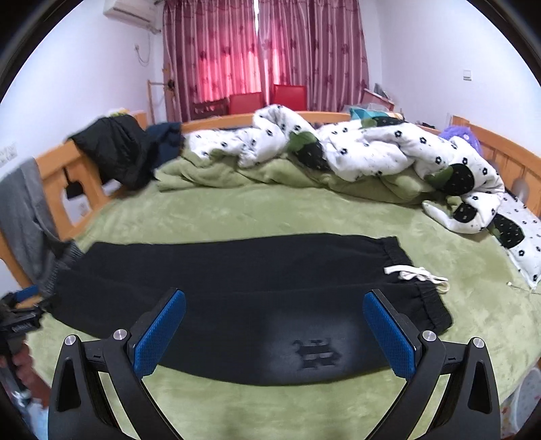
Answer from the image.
Q1. Is the dark logo at [316, 354] nearer to the camera than the white drawstring at [416, 274], or the other way round?
A1. The dark logo.

Q2. At what distance from the camera does pixel [366, 246] appear? No need to be exact.
A2. 46cm.

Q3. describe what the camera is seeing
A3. A gripper with blue pads is over a bed where dark pants are laid out flat, with a bunched-up black and white blanket behind them and pink-red curtains at the window.

Q4. What is the distance between the camera and the spot at [389, 152]? No need to be exact.
A4. 56cm.

Q5. Depth-wise, which is further back, pixel [281, 87] or pixel [217, 183]?
A5. Pixel [281, 87].

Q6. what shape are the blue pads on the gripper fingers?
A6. roughly rectangular

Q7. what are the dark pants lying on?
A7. the green bedspread

